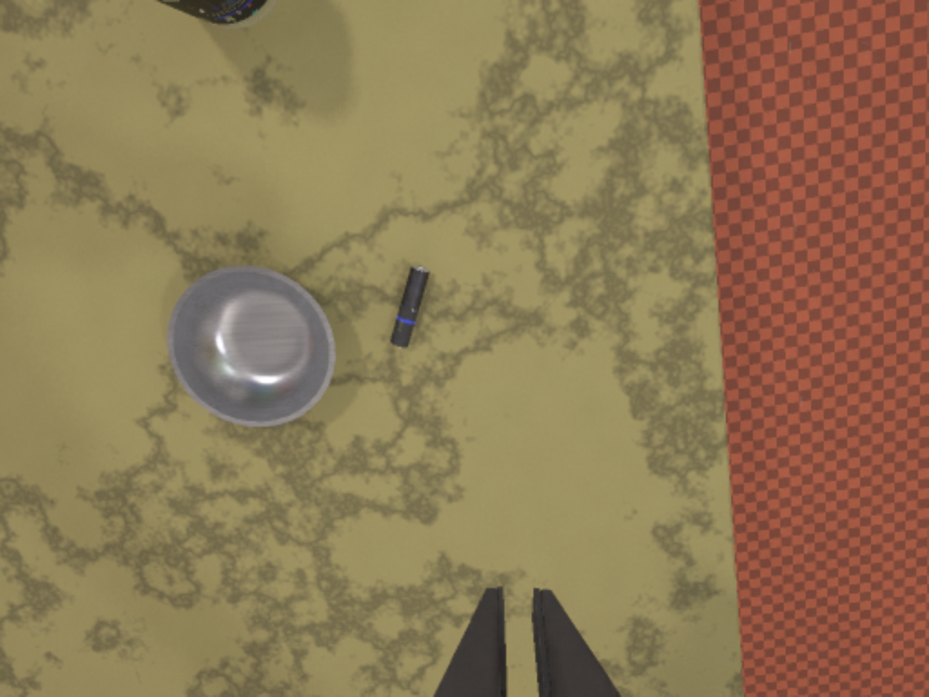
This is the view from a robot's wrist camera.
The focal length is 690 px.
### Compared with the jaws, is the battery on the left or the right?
Left, that's it.

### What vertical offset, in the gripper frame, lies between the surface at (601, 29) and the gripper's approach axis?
Just 0.131m up.

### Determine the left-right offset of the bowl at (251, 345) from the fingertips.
Something like 0.136m to the left.

